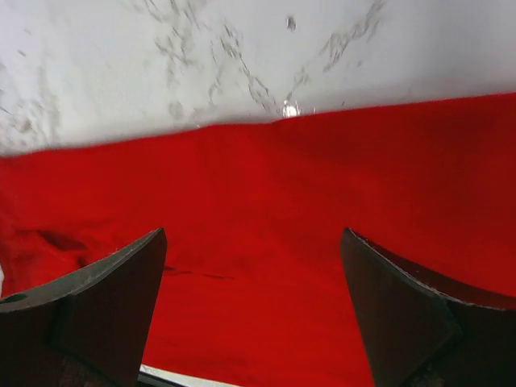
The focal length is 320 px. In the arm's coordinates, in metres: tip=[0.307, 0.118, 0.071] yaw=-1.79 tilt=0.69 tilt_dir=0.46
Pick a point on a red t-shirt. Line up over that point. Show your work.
Red t-shirt: at (266, 201)
Where the gripper would land: (295, 199)
Gap right in the picture ~ -0.019 m
Gap up in the picture ~ -0.005 m
Picture right, in the arm's axes = (cos(yaw), sin(yaw)) = (cos(-1.79), sin(-1.79)) = (-0.217, -0.976)
Picture up, in the arm's axes = (-sin(yaw), cos(yaw)) = (0.976, -0.217)
Move = gap right * picture right + gap up * picture up = -0.019 * (-0.217, -0.976) + (-0.005) * (0.976, -0.217) = (-0.001, 0.020) m
Target = tip + move = (0.307, 0.118) + (-0.001, 0.020) = (0.306, 0.138) m
Length of the move = sqrt((-0.001)**2 + 0.020**2) = 0.02002 m
Lined up before the move (within 0.02 m)? 0.02002 >= 0.02, so no
